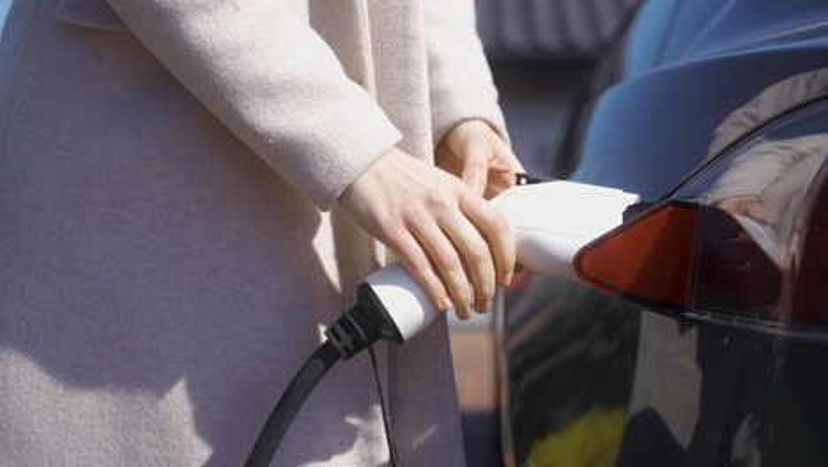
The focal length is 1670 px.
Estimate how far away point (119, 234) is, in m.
1.196
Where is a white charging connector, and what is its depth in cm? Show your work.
Pixel: (536, 241)
Endpoints: (381, 305), (636, 195)
Span in pixels = √((636 − 381)² + (305 − 195)²) = 278 px
Real span ≈ 20.0 cm
Distance = focal length × real span ÷ span in pixels = 1670 × 20.0 ÷ 278 = 120.1 cm
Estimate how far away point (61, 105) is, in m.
1.206
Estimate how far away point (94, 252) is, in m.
1.195
